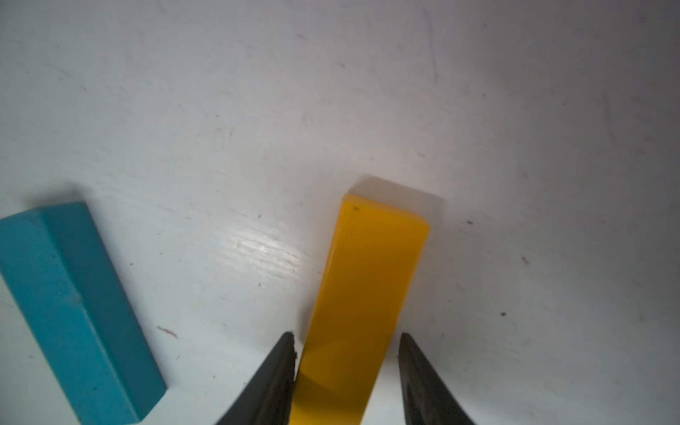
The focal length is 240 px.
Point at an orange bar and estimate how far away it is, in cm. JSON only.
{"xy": [381, 233], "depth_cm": 7.6}
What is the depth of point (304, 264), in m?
0.096
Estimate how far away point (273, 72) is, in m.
0.080
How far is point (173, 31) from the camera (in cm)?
7.9
